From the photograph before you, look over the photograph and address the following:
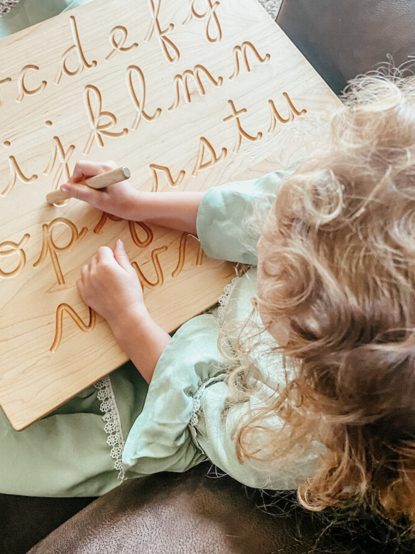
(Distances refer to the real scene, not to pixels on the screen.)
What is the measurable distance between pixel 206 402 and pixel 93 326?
15 cm

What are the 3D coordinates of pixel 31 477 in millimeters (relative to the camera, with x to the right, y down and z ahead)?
(-202, 230, 639)

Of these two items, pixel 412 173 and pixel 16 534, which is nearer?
pixel 412 173

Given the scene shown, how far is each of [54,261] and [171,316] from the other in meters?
0.15

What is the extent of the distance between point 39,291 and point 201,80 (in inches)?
13.3

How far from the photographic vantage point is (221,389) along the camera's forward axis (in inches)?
24.9

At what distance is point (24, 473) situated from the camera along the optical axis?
25.2 inches

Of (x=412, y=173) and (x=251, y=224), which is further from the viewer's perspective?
(x=251, y=224)

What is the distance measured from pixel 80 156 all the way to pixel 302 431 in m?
0.41

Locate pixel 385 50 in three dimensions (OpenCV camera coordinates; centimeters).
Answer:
(22, -28, 67)

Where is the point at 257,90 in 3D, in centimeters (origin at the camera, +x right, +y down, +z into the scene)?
(7, -24, 72)

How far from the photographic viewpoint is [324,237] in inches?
16.6

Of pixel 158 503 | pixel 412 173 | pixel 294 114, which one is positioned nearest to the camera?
pixel 412 173

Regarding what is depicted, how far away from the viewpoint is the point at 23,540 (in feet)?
2.18

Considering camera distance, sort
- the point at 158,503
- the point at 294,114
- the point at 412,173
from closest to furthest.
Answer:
1. the point at 412,173
2. the point at 158,503
3. the point at 294,114

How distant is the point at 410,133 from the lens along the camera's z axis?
0.43 m

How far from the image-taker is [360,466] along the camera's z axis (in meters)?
0.45

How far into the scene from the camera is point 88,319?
618mm

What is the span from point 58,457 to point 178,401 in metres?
0.16

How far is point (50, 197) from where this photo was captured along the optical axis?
2.07 ft

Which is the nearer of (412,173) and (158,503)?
(412,173)

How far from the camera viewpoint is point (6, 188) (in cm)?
64

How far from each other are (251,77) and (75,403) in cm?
47
